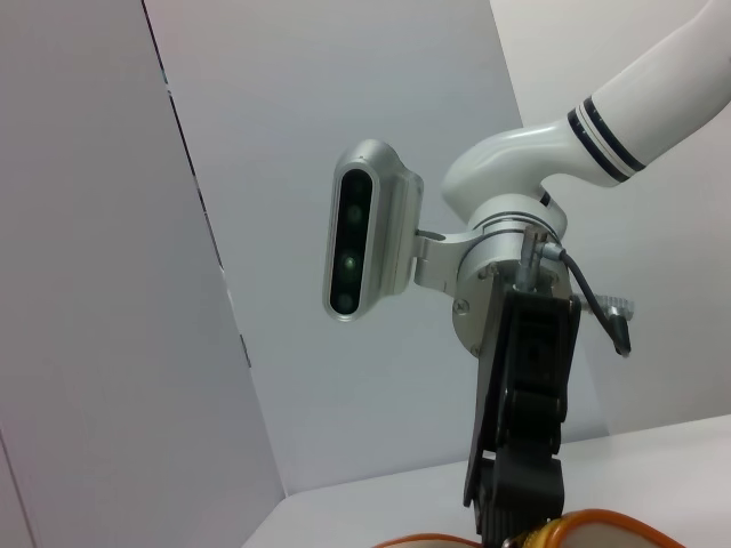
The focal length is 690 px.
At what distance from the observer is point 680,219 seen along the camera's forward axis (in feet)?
2.82

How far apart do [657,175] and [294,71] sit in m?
0.46

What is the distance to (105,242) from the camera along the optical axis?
69.1cm

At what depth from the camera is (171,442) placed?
2.310 feet

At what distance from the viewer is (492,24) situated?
78.9 cm

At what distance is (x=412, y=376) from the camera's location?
85.2cm

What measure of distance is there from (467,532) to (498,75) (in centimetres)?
49.0

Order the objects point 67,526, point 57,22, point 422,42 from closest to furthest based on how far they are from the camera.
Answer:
point 67,526
point 57,22
point 422,42

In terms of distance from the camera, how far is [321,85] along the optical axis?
847mm

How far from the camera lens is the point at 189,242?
85.0cm

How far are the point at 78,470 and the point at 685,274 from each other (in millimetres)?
715

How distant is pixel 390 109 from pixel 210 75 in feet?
0.78

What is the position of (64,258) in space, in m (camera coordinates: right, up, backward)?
(-0.263, 0.017, -0.629)

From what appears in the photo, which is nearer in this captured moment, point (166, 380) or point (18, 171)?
point (18, 171)

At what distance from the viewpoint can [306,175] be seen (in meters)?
0.86

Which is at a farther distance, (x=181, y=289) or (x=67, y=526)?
(x=181, y=289)

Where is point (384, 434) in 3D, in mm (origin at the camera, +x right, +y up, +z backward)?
(33, -196, -867)
